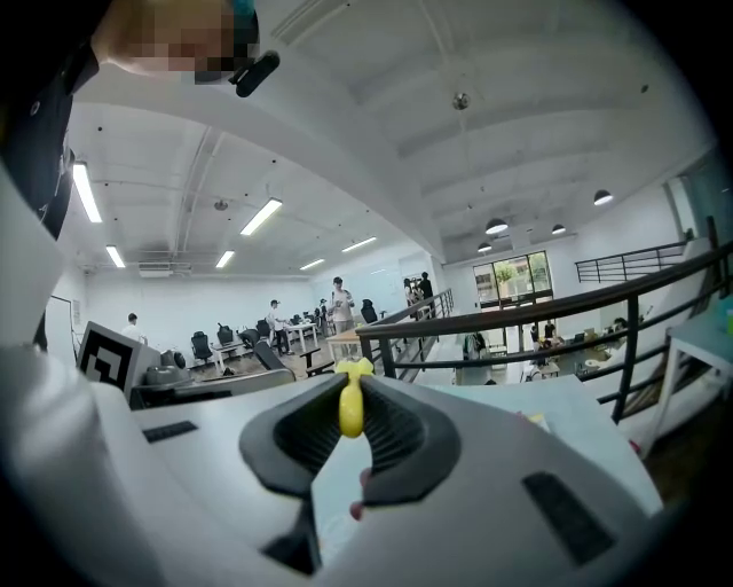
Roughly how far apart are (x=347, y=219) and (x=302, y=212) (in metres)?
1.29

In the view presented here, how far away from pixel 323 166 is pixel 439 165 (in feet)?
10.17

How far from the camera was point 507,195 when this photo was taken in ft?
11.26

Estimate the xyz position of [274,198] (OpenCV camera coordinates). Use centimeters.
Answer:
(-117.0, -132.3, 214.3)

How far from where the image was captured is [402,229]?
2538 millimetres

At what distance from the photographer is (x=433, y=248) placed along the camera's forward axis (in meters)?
3.92

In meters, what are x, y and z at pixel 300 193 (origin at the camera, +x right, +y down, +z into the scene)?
(-1.150, -2.024, 3.164)

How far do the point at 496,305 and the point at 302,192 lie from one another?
6.57 m

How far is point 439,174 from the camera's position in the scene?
10.182 ft

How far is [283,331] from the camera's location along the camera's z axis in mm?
4918

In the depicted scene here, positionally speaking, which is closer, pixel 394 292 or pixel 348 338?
pixel 348 338

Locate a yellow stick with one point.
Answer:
[347, 411]

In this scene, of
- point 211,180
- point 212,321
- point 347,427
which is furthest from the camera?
point 212,321

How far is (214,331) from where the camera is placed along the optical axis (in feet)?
13.45

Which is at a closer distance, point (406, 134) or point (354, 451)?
point (354, 451)

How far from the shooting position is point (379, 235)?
5.43 meters

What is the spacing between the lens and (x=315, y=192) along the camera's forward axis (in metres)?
3.25

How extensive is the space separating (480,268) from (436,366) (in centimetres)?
590.3
